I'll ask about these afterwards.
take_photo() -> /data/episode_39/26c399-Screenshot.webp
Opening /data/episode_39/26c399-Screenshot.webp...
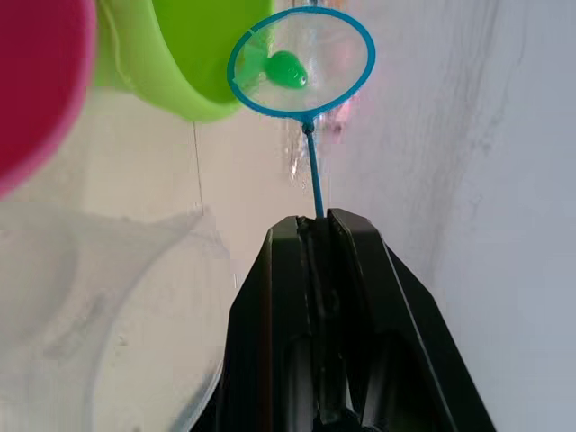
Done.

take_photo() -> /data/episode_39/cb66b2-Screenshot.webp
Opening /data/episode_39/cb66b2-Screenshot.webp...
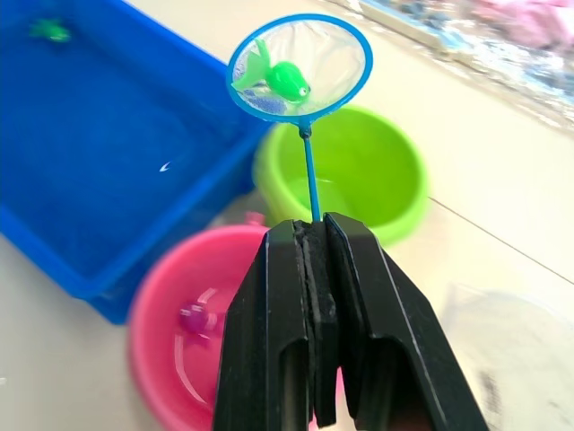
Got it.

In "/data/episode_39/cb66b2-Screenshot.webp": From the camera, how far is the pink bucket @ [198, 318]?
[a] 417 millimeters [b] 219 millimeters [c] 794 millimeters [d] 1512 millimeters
b
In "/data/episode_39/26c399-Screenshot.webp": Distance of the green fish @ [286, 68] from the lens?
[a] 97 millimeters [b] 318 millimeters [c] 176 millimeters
c
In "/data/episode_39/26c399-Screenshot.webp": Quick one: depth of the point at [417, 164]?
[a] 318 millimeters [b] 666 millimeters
b
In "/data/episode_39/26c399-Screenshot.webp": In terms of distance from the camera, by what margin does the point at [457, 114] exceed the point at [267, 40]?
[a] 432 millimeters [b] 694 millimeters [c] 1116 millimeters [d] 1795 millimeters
a
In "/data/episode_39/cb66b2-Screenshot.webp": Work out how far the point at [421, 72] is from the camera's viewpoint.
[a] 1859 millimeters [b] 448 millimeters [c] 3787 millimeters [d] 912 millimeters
b
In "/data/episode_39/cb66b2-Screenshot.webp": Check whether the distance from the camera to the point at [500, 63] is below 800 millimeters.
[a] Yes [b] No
a
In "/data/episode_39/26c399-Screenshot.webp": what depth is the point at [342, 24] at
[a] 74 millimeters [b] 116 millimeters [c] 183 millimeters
c
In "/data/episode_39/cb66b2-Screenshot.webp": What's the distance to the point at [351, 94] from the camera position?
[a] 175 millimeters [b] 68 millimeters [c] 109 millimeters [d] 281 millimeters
a
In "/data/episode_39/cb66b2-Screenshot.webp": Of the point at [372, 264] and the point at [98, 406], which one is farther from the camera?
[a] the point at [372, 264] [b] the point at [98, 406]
b
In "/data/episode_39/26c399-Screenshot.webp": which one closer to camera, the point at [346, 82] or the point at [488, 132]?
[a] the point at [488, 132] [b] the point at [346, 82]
b
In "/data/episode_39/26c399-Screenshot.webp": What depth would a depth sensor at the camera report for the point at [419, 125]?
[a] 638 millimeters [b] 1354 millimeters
a
